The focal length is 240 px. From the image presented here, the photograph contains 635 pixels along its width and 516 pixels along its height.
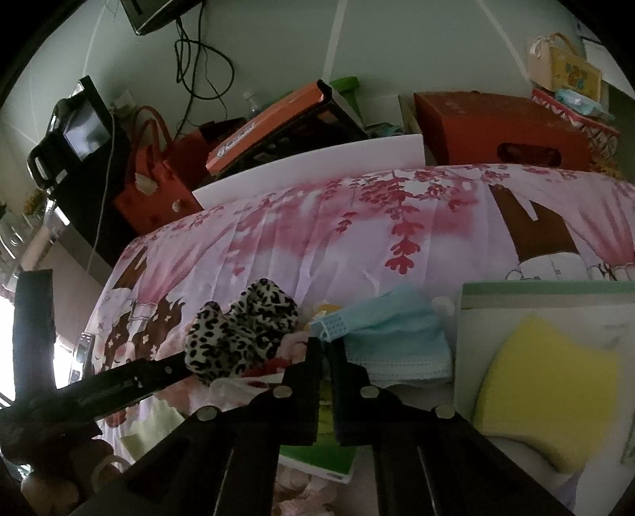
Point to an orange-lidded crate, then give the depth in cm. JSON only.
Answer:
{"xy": [274, 127], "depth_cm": 29.5}

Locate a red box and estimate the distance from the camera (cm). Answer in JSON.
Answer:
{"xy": [496, 127], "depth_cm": 25.2}

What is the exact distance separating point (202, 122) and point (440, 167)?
65.9 centimetres

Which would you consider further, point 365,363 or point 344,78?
point 344,78

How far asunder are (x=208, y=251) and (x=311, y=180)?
18.1cm

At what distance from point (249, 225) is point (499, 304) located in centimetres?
29.2

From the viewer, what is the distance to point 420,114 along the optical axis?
0.418m

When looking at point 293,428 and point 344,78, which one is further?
point 344,78

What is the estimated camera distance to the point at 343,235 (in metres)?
0.241

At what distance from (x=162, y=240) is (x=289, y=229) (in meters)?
0.297

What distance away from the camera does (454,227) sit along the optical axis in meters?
0.202

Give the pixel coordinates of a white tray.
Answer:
(536,298)

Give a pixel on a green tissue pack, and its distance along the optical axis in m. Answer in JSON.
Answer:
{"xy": [330, 449], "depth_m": 0.098}

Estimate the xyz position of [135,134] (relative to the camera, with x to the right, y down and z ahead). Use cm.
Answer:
(-47.6, -37.4, 40.4)

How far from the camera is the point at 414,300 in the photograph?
0.137m

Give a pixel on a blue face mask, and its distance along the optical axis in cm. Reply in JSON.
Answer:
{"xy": [397, 337], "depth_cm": 12.8}

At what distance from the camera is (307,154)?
0.321 metres

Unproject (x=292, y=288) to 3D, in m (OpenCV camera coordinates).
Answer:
(-0.026, 0.007, 0.220)

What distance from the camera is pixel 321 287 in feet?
0.690

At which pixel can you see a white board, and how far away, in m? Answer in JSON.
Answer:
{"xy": [310, 175], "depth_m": 0.341}

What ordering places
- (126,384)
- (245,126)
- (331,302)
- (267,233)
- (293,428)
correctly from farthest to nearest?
(245,126) → (267,233) → (331,302) → (126,384) → (293,428)

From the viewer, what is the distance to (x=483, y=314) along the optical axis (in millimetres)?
143

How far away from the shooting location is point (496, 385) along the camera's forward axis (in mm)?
92
